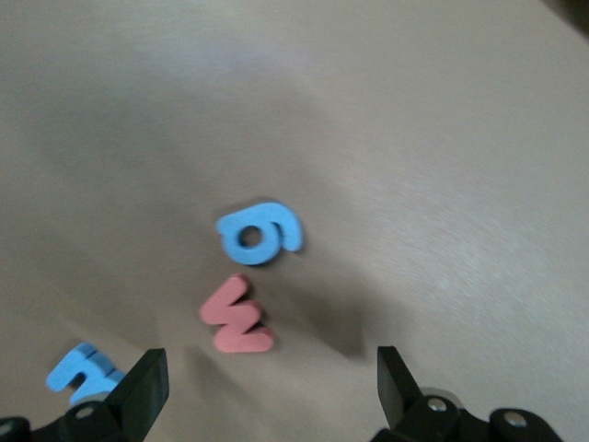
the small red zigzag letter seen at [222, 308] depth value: 15.5 cm
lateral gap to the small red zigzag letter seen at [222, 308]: Left 2.2 cm
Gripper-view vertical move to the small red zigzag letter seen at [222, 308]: Up
